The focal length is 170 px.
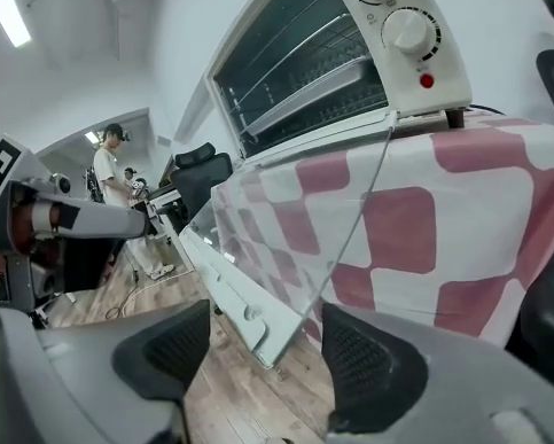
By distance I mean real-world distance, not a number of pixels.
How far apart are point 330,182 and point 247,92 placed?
364 mm

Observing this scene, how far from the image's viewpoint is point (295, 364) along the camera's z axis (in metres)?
0.588

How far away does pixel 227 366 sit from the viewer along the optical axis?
0.630 metres

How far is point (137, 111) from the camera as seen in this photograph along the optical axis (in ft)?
6.088

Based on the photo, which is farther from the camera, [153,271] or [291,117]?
[153,271]

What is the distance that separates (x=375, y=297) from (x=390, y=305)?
2.0cm

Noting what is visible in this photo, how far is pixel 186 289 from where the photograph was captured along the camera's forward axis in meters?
1.279

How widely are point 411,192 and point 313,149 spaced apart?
123mm

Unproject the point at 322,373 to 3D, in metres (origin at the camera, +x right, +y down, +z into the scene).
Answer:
(0.183, 0.573, 0.527)

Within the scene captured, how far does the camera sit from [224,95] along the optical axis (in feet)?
1.104

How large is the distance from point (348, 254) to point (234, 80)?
17.32 inches

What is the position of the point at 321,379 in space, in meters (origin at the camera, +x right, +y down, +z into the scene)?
(0.177, 0.585, 0.508)

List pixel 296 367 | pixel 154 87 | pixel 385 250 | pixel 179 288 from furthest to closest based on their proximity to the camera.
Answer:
pixel 154 87 > pixel 179 288 > pixel 296 367 > pixel 385 250

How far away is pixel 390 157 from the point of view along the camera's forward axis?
0.385 ft

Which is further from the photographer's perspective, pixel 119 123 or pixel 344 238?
pixel 119 123

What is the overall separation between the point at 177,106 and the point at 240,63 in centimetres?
187.2

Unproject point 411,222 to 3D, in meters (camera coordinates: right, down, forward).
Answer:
(0.111, 0.000, 0.125)

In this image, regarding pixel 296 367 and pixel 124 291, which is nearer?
pixel 296 367

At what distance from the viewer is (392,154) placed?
115 mm

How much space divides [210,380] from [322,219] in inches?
34.06

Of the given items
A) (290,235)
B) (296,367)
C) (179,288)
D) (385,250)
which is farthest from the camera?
(179,288)

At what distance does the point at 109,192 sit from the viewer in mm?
1104

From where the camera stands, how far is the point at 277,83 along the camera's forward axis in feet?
1.342
